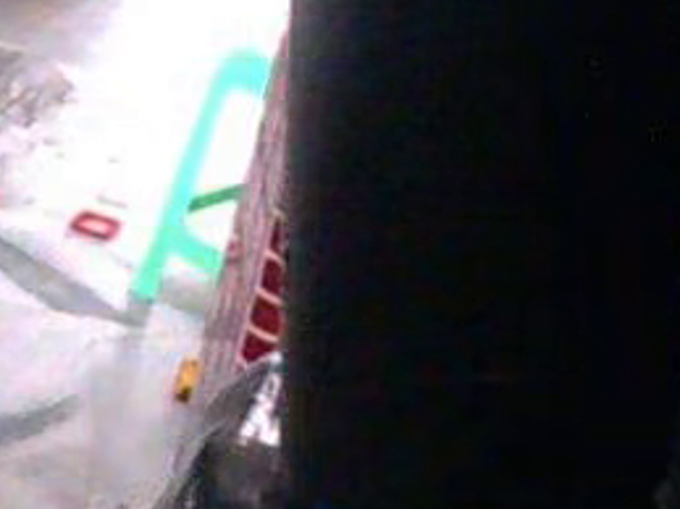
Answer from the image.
[request] So which is further, the spot at pixel (x=27, y=457) or the spot at pixel (x=284, y=491)?
1: the spot at pixel (x=284, y=491) 2: the spot at pixel (x=27, y=457)
[reply] 2
[request] What's the distance between the spot at pixel (x=27, y=457) and the spot at pixel (x=45, y=439)?
1: 0.06 m 2: 0.04 m 3: 0.09 m
[reply] 2
[request] Give me the direct distance from the spot at pixel (x=101, y=397) to the spot at pixel (x=284, y=491).
1: 0.20 m 2: 0.37 m 3: 0.70 m 4: 1.30 m
[reply] 4
[request] Looking at this photo, what's the depth of the spot at pixel (x=45, y=439)?
1: 1.23 m 2: 2.09 m
[reply] 1
